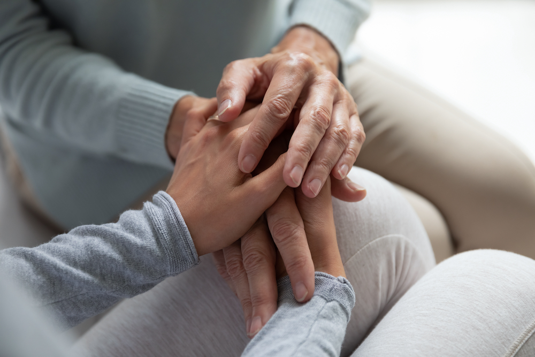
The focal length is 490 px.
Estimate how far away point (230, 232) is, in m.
0.410
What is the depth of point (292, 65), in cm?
45.3
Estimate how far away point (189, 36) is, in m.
0.588
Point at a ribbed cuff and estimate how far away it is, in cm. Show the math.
Location: (146, 121)
Edges: (143, 162), (148, 81)
Apparent span = sqrt((148 - 143)^2 + (162 - 81)^2) = 81 px
Real span: about 8.5 cm
Distance from the camera = focal length * real span / apparent span = 490 * 8.5 / 81 = 51.4 cm
